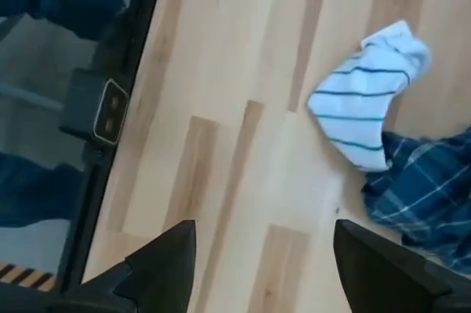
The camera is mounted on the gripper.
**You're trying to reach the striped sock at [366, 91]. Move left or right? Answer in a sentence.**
To grasp the striped sock at [366, 91], the jaws have to slide right.

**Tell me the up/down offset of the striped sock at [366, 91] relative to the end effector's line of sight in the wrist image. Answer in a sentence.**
In the gripper's frame, the striped sock at [366, 91] sits relative to its pointing line, up or down, at 3.3 centimetres up.

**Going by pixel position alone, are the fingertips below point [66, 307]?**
No.

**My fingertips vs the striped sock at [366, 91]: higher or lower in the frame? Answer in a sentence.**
In the frame, the fingertips appear lower than the striped sock at [366, 91].

